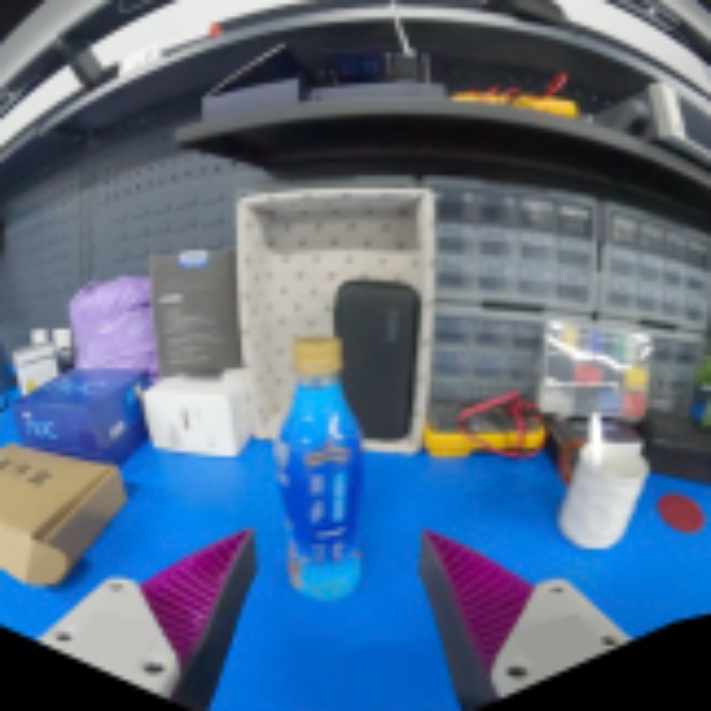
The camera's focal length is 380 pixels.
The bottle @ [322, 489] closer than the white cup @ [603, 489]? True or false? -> true
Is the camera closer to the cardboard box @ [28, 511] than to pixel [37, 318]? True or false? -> true
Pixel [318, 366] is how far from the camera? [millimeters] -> about 243 mm
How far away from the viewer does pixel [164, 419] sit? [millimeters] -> about 510 mm
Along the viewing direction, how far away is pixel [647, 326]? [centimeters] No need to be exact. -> about 50 cm
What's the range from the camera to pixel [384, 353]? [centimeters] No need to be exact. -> about 49 cm
